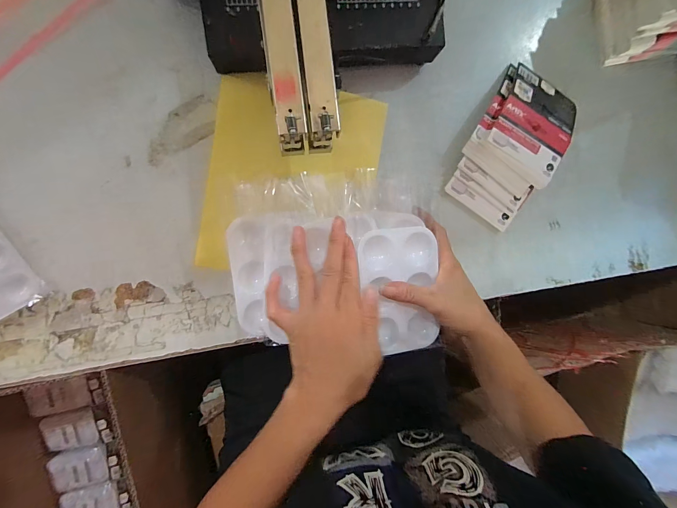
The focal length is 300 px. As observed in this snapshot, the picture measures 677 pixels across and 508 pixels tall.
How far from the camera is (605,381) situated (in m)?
0.675

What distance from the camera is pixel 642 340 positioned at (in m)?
0.623

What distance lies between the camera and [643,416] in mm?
820

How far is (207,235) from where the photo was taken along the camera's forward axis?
14.17 inches

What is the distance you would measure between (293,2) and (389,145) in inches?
7.17

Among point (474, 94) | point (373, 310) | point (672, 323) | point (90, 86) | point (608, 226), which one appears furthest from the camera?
point (672, 323)

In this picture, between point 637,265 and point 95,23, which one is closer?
point 95,23

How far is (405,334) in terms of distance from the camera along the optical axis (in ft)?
1.010

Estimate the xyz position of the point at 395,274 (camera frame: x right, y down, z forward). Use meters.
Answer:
(0.056, 0.020, 0.301)

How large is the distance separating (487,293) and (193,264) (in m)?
0.382

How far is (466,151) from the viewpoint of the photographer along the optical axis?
383 millimetres

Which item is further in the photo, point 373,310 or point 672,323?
point 672,323

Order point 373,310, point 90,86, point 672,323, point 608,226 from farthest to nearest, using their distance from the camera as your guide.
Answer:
point 672,323 → point 608,226 → point 90,86 → point 373,310

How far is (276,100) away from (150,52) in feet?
0.668

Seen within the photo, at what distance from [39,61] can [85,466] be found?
88.4 centimetres

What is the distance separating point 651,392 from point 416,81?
39.19 inches

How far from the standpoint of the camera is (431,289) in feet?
0.982

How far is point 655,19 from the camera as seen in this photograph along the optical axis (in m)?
0.367

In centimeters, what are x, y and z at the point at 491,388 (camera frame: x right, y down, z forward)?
(16.0, 14.0, 32.3)

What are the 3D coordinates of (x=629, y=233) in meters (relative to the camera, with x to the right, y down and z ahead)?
(0.427, -0.031, 0.451)

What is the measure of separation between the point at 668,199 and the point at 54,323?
82.7 cm

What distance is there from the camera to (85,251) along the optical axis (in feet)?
1.123

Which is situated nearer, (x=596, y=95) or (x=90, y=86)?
(x=90, y=86)
